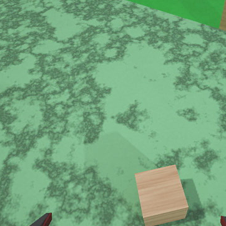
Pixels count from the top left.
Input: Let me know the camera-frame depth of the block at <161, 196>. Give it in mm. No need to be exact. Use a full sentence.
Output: From where the picture was taken, the block at <161, 196> is about 237 mm away.
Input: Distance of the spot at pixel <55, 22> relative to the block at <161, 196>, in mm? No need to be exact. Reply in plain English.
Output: Straight-line distance, the block at <161, 196> to the spot at pixel <55, 22>: 452 mm.
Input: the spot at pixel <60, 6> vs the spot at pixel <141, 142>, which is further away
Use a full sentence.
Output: Of the pair the spot at pixel <60, 6> and the spot at pixel <141, 142>, the one farther out is the spot at pixel <60, 6>.
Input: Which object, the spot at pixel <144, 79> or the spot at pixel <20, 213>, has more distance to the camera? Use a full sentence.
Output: Depth comparison of the spot at pixel <144, 79> and the spot at pixel <20, 213>: the farther is the spot at pixel <144, 79>.
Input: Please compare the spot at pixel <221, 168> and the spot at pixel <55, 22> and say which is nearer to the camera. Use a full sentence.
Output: Of the spot at pixel <55, 22> and the spot at pixel <221, 168>, the one nearer the lens is the spot at pixel <221, 168>.
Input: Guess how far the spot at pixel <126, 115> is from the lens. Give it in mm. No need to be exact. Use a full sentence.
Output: From where the picture was taken, the spot at pixel <126, 115> is about 360 mm away.
